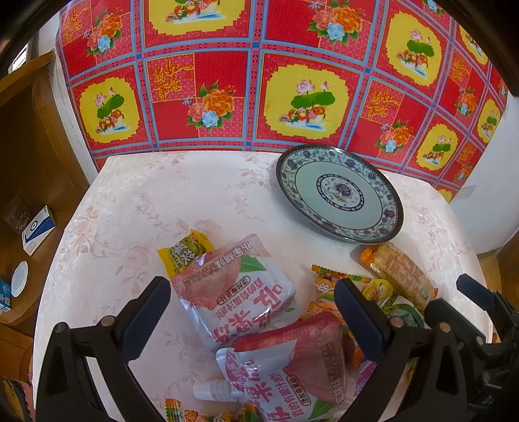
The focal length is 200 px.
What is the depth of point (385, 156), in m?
0.279
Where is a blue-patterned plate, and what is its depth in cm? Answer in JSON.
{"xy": [340, 192], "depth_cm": 23.2}
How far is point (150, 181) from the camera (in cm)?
22.4
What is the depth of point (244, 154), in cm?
27.1
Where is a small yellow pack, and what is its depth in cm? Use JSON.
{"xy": [184, 253], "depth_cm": 15.3}
